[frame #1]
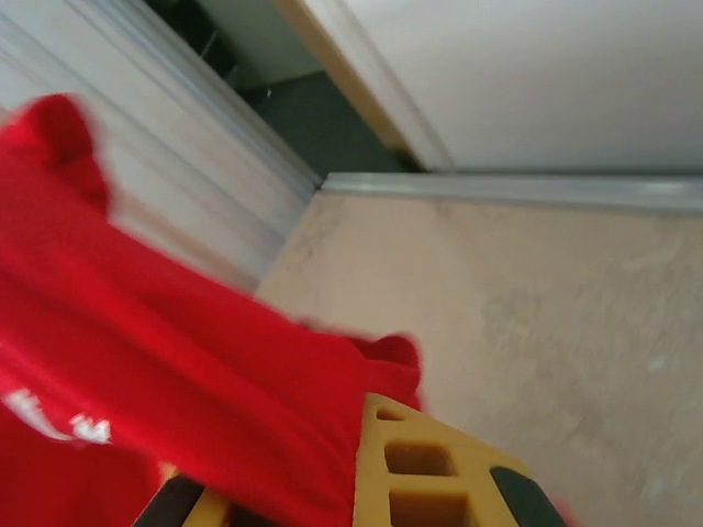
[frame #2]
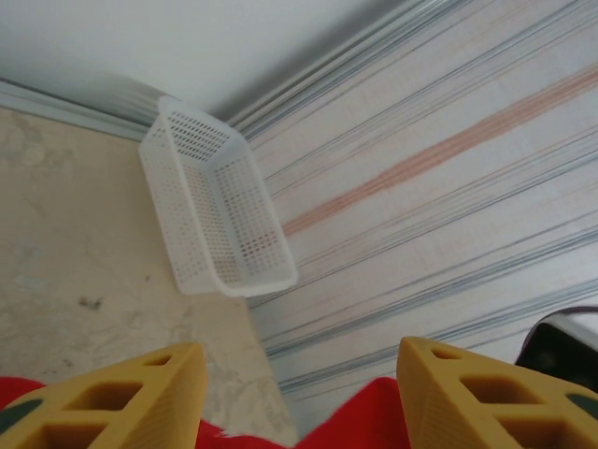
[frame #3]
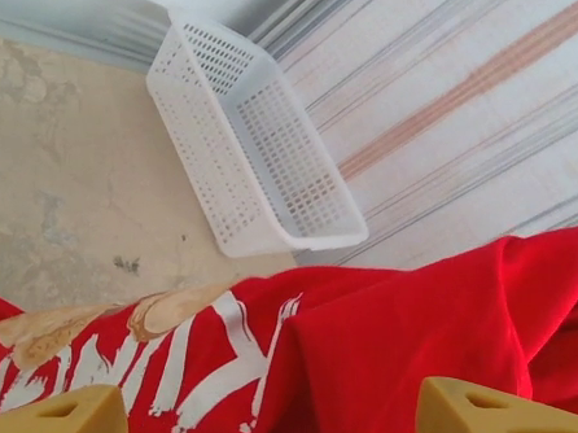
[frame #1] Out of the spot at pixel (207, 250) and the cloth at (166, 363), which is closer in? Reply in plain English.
The closer one is the cloth at (166, 363).
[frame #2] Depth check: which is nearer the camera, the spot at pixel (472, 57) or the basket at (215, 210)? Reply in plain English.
The spot at pixel (472, 57), I think.
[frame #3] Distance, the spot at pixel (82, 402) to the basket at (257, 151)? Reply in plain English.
They're about 74.4 cm apart.
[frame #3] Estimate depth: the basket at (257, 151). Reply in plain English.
Maybe 81.2 cm.
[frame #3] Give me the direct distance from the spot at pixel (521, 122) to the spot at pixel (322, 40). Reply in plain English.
That's roughly 31.8 cm.
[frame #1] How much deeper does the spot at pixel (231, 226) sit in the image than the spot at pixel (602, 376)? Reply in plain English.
44.1 cm behind.
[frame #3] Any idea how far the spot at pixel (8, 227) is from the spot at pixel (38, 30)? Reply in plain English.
About 28.2 cm.
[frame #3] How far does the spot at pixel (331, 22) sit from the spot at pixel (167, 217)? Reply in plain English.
Close to 42.3 cm.
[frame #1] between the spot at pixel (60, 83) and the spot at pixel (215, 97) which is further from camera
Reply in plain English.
The spot at pixel (215, 97) is more distant.
